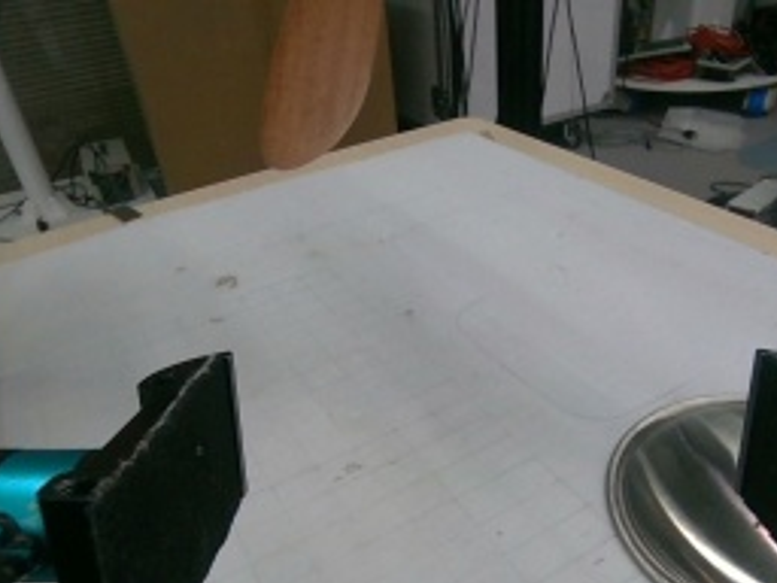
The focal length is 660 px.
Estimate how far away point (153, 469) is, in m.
0.07
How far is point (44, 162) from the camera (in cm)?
247.2
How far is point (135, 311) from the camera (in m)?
0.49
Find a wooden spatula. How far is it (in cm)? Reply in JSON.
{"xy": [344, 53], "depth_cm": 25.0}
